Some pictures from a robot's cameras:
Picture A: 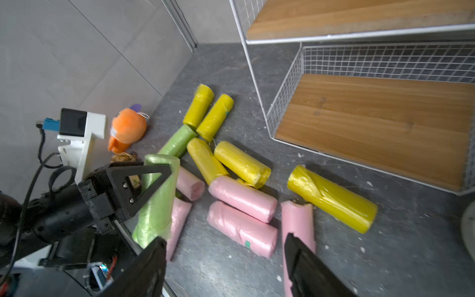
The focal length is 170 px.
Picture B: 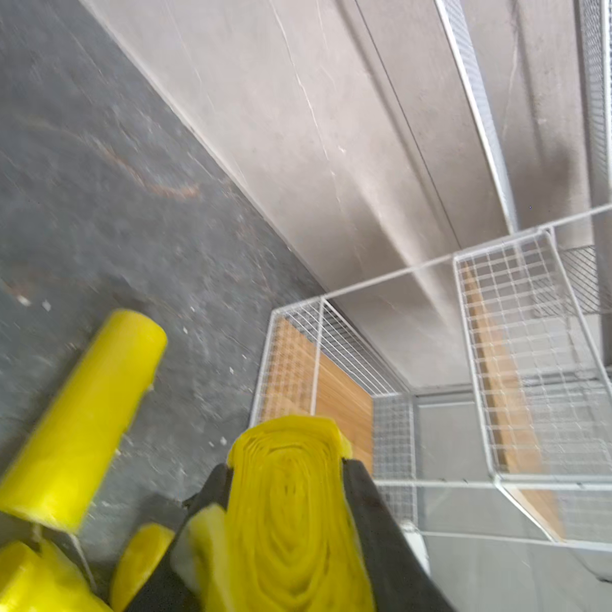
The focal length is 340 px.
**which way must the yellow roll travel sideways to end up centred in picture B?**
right

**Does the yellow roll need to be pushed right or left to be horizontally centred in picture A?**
left

